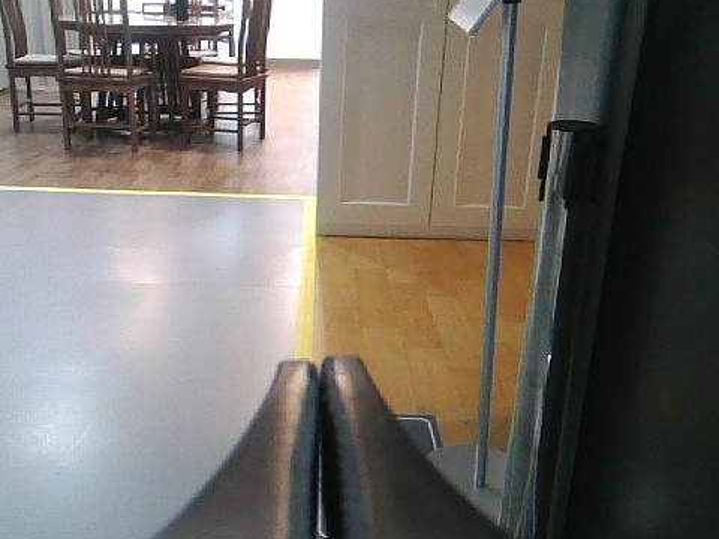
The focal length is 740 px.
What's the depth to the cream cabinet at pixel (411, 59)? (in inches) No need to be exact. around 112in
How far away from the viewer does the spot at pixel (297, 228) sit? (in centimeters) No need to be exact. around 318cm
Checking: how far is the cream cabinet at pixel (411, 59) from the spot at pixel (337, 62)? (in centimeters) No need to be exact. around 28cm
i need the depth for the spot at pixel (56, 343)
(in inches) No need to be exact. around 87in
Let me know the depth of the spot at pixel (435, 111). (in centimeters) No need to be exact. around 292cm
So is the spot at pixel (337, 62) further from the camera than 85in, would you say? yes
